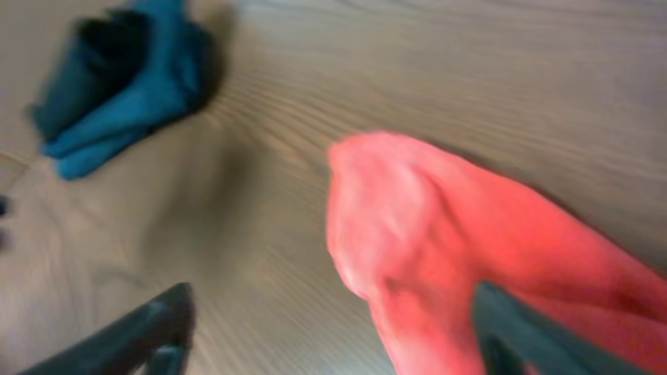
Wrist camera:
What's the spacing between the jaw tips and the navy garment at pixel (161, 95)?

43.4 centimeters

